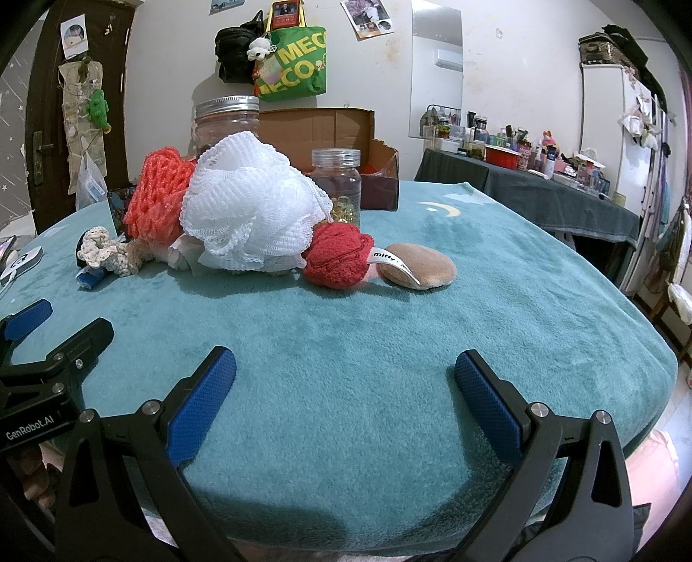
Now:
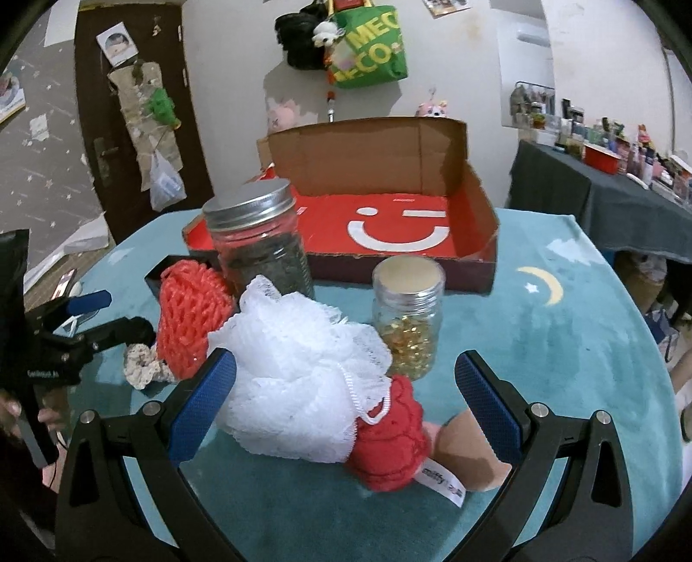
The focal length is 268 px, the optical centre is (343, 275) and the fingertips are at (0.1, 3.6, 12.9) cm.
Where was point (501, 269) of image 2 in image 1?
[405, 202]
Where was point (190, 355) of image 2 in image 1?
[163, 206]
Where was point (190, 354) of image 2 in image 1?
[163, 205]
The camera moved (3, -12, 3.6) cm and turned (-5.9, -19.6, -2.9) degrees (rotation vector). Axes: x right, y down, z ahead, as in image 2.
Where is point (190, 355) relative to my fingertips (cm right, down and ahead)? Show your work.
Match in image 1: (163, 206)
Lens distortion: too large to triangulate
Estimated depth: about 14.1 cm
Right of the camera: about -9.5 cm
Down from the camera: about 4.9 cm
From the fingertips = (right, down, depth) - fingertips = (-9.5, 4.9, 14.1) - (0.1, 3.6, 12.9) = (-9.6, 1.3, 1.2) cm
Would closing now pinch that exact spot? no
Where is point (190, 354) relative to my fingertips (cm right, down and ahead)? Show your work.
Match in image 1: (163, 205)
Lens distortion: too large to triangulate
Estimated depth: about 14.0 cm
Right of the camera: about -9.5 cm
Down from the camera: about 4.9 cm
From the fingertips = (right, down, depth) - fingertips = (-9.5, 4.9, 14.0) - (0.1, 3.6, 12.9) = (-9.6, 1.3, 1.1) cm
Would closing now pinch that exact spot? no
